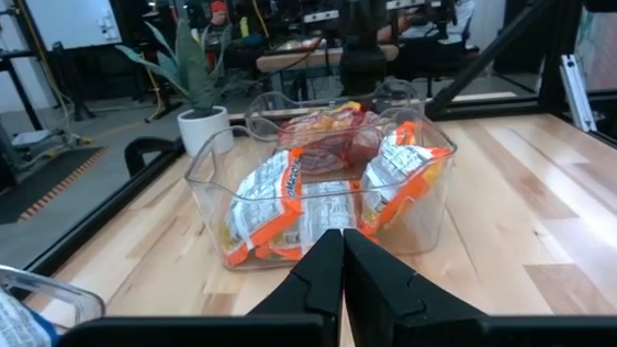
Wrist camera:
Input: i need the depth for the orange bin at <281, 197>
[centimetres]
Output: 35.8 cm.
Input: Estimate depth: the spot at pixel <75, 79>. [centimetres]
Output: 500.2 cm.
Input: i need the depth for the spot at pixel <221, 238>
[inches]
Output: 15.2 in.
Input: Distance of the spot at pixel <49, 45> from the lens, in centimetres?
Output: 475.7 cm.
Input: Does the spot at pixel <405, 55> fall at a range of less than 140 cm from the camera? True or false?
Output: False.
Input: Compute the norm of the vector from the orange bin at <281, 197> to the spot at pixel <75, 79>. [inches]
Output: 229.8 in.
